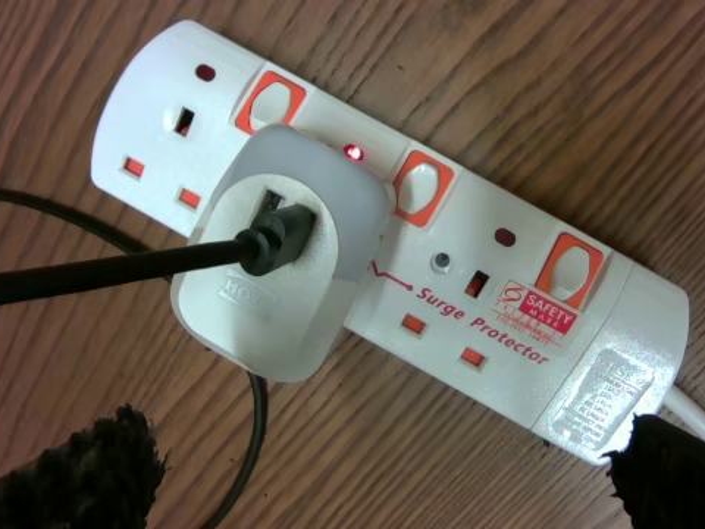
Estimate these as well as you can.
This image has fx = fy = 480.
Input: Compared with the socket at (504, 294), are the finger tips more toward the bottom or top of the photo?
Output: The finger tips are closer to the bottom edge than the socket at (504, 294).
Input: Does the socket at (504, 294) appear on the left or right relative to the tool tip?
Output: Pretty sure it's right.
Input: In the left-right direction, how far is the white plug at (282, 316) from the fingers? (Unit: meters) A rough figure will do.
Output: 0.03m to the left, more or less.
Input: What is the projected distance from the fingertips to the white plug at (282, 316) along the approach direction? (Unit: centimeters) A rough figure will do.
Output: Roughly 4cm.
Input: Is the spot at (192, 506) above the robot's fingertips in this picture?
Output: No.
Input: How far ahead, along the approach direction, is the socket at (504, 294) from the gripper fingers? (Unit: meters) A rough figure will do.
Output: Around 0.06m forward.
